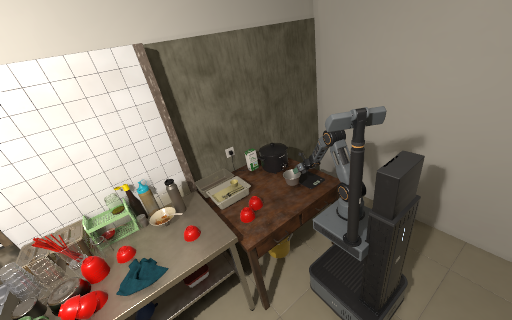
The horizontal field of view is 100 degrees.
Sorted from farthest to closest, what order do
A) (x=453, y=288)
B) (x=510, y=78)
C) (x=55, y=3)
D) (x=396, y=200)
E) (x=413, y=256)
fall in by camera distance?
(x=413, y=256), (x=453, y=288), (x=510, y=78), (x=55, y=3), (x=396, y=200)

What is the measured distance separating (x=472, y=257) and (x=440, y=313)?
611 millimetres

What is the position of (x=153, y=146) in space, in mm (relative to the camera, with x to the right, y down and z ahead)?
(-699, -92, 1463)

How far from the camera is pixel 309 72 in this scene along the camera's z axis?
2.265 m

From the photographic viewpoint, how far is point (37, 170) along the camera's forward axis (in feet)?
3.794

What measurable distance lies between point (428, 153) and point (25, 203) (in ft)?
9.050

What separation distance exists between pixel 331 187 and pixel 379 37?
1.259 metres

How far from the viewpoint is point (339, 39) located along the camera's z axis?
1.976 meters

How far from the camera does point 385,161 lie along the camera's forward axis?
2101 millimetres

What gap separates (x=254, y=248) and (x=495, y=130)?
68.26 inches

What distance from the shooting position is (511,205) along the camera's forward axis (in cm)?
148.3

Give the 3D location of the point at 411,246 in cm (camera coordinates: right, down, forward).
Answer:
(134.8, 75.0, 186.0)

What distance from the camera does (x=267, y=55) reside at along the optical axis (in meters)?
1.909

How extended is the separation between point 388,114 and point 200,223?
1807 mm

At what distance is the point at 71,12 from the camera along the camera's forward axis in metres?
1.149

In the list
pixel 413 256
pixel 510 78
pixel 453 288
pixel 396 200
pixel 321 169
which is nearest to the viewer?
pixel 396 200

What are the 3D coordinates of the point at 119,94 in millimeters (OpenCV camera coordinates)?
(-805, -386, 1265)

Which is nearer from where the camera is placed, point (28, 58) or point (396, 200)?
point (396, 200)

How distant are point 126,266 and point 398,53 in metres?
2.351

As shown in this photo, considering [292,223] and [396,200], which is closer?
[396,200]

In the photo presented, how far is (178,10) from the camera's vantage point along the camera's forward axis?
142.8 centimetres

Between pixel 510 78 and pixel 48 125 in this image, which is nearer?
pixel 48 125

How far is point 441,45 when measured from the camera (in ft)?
4.720
